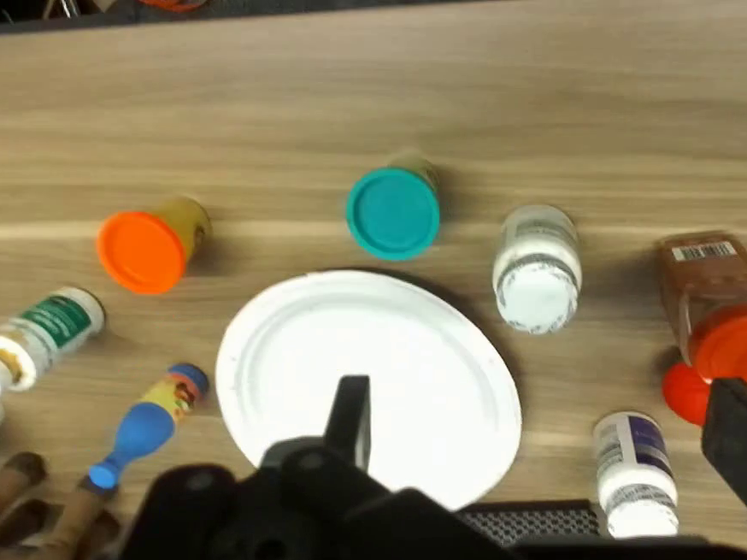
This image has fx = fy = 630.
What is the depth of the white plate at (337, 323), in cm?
42.9
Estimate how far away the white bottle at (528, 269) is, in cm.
30.8
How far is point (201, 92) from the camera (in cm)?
37.1
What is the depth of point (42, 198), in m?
0.423
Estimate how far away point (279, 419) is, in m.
0.473
